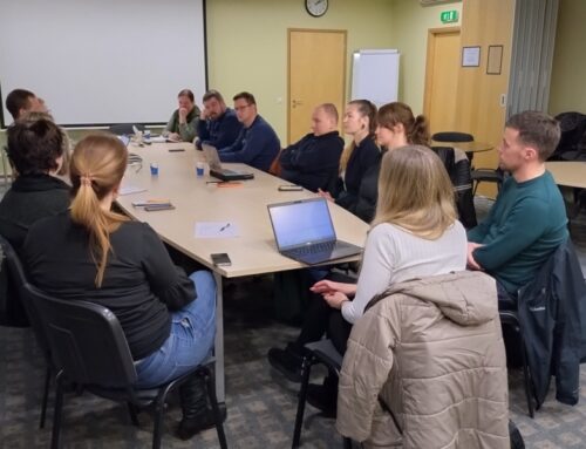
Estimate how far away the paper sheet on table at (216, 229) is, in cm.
261.7
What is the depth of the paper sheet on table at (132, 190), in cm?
355.3
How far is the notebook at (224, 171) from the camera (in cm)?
403.1
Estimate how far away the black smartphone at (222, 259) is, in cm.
219.7
